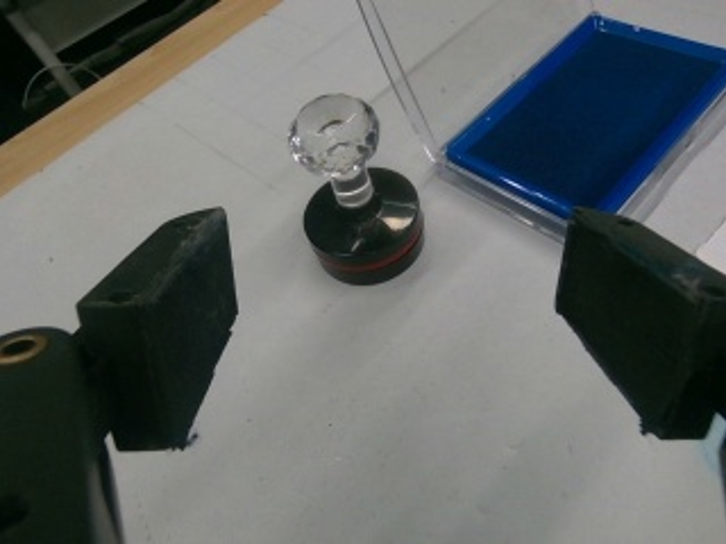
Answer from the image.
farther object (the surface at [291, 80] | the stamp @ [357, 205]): The surface at [291, 80].
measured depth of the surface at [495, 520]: 16.0 cm.
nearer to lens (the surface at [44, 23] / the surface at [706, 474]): The surface at [706, 474].
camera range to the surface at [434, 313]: 20.8 cm.
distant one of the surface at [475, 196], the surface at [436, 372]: The surface at [475, 196].
